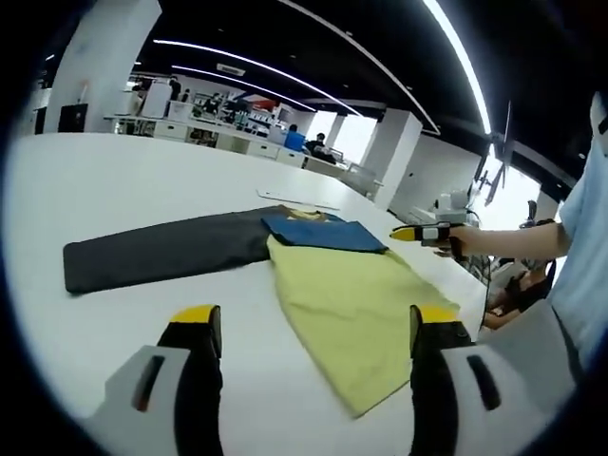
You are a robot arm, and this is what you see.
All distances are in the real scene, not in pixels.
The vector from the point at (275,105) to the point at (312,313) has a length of 6.9 metres.
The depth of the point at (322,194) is 0.8 metres.
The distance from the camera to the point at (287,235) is 0.4 metres.
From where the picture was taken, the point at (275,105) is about 5.8 metres away.
